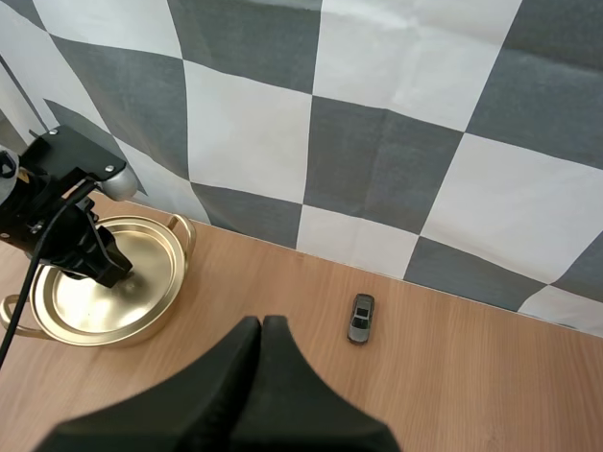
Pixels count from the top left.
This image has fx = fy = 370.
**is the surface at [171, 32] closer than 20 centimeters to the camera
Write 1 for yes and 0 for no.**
0

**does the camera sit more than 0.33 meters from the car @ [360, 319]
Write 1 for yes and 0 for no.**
1

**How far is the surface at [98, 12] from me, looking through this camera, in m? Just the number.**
0.395

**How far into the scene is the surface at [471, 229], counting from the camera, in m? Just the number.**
0.423

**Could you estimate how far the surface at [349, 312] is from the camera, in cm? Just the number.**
48.6

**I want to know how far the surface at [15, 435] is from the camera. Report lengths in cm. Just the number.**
39.7

